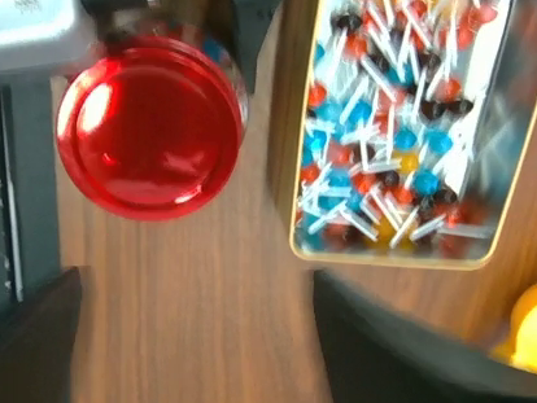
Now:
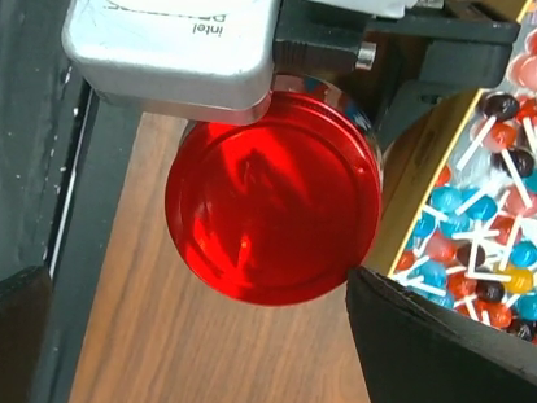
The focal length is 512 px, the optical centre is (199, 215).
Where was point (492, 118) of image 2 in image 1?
[343, 35]
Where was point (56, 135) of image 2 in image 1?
out of view
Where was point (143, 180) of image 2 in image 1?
hidden
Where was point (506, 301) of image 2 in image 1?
[403, 184]
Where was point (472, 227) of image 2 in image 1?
[357, 130]
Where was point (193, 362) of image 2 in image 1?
[166, 317]
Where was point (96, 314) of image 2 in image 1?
hidden
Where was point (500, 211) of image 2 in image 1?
[375, 111]
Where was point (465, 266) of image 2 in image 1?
[360, 164]
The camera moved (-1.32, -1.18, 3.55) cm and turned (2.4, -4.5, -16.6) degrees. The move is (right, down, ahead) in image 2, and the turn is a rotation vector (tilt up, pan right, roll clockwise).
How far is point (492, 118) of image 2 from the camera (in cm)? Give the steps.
Same point in image 1: (343, 35)
Lens distortion: small
With the camera's turn undone = (343, 35) rotated by (-2.4, 4.5, 16.6) degrees = (429, 109)
Shift in x = 429 - 492 = -63 px
Pixels from centre = 429 - 199 = 230 px
Depth = (focal length × move right - pixels from centre × move ahead) / shift = (512 × (-1.32) - 230 × 3.55) / (-63) = (-675.84 - 816.5) / (-63) = -1492.34 / (-63) = 23.7 cm
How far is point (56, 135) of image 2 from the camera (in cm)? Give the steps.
Same point in image 1: out of view, so can't triangulate
Depth by eye ≈ 28.8 cm
